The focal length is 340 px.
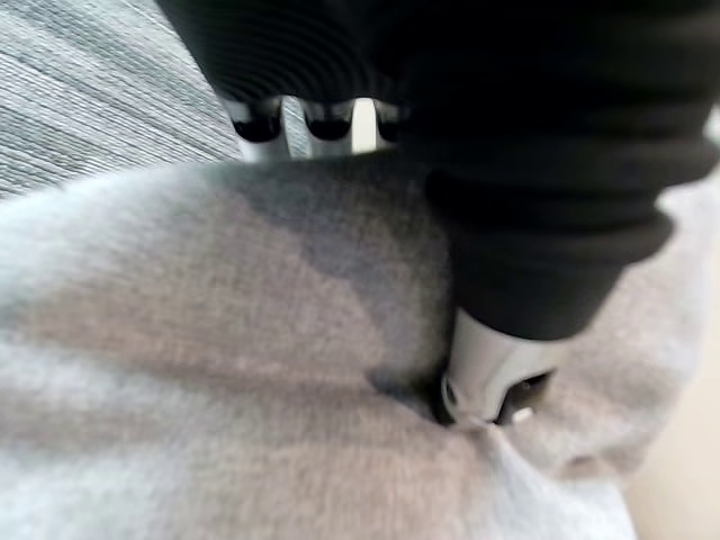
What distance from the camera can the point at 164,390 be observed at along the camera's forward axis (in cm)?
9.4

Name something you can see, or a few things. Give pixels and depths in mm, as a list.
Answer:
- cloth (226, 370): 97 mm

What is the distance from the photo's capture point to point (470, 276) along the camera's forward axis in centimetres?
6.8

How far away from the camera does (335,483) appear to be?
91 mm

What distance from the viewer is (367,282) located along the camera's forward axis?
0.09 metres

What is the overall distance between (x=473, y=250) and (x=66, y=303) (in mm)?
102

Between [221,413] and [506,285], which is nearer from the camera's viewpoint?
[506,285]

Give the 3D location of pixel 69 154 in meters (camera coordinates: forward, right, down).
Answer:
(0.270, -0.239, -0.099)

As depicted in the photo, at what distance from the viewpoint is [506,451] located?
0.337 feet

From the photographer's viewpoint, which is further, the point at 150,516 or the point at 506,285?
the point at 150,516

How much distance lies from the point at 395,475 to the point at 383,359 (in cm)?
3.1

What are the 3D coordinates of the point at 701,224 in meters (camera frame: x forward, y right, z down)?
(0.089, 0.087, -0.014)

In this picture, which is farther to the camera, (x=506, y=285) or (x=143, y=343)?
(x=143, y=343)

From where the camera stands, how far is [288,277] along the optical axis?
3.74 inches

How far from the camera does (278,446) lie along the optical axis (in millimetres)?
93

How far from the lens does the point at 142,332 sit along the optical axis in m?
0.09

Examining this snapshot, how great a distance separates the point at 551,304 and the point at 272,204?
0.07 m

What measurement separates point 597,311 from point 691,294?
0.05 meters
